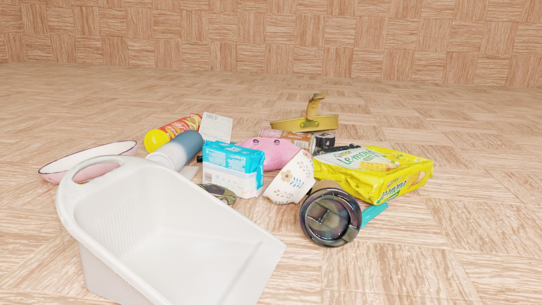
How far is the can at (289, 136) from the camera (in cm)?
101.3
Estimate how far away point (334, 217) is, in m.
0.578
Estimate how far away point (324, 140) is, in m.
1.078
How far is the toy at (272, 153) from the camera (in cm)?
87.5
